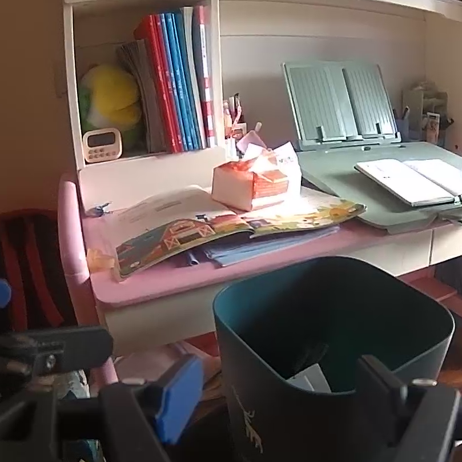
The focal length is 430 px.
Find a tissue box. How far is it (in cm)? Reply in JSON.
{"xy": [266, 178], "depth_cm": 65.5}
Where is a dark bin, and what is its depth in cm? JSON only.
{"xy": [329, 309], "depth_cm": 59.5}
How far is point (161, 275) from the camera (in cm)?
53.1
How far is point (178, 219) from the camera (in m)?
0.64
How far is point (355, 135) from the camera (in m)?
1.03
